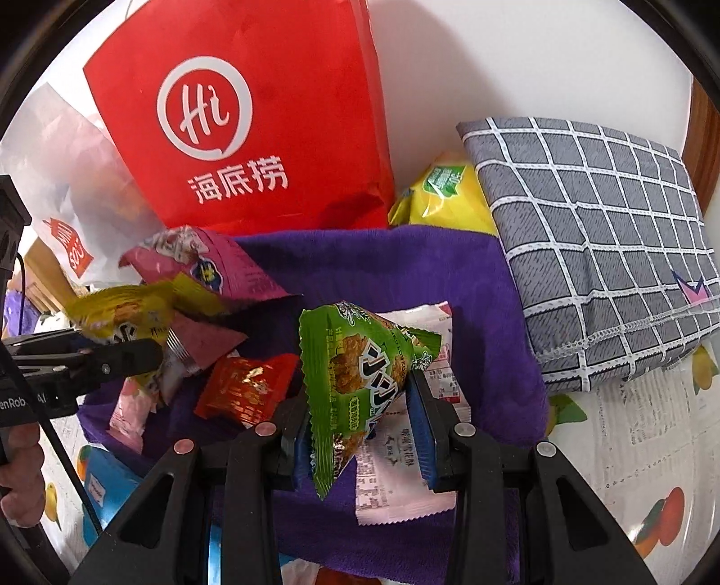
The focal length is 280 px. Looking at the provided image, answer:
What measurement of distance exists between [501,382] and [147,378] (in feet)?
0.75

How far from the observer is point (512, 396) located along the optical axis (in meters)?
0.12

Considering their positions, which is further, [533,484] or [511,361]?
[511,361]

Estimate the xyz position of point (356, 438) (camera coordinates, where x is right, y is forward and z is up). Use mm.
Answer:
(-4, 92, -48)

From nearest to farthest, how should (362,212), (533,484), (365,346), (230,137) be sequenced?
(533,484) < (365,346) < (230,137) < (362,212)

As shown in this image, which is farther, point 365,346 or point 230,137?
point 230,137

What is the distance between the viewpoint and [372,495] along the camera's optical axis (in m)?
0.12

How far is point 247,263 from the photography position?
0.20 m

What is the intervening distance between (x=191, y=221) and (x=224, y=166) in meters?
0.08

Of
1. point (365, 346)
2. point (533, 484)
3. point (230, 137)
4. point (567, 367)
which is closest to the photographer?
point (533, 484)

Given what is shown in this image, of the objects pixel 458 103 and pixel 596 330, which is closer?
pixel 596 330

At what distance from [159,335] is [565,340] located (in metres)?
0.24

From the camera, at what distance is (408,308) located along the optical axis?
0.19 m

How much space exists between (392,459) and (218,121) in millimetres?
228

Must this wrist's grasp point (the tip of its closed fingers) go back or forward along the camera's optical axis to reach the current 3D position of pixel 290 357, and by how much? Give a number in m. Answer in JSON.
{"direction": "forward", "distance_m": 0.029}

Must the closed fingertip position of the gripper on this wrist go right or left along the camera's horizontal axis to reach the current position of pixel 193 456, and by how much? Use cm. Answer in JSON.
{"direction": "left", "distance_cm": 5.1}

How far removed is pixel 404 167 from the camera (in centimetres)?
27.9

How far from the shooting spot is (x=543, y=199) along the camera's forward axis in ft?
0.54

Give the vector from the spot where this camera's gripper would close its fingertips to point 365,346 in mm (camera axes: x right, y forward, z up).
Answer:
(-1, -39, 23)

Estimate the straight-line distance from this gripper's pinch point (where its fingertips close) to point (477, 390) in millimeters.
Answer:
61

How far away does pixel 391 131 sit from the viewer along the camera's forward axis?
0.818ft

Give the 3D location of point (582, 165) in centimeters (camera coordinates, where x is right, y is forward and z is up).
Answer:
(19.2, 16.6, 12.5)

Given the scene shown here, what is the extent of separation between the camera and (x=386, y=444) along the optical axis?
12.3cm

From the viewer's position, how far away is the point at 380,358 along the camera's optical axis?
0.313 ft

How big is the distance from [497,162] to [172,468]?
25.4 centimetres

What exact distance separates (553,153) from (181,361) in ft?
1.09

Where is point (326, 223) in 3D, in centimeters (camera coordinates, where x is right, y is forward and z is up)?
(-3.1, 20.7, 6.4)
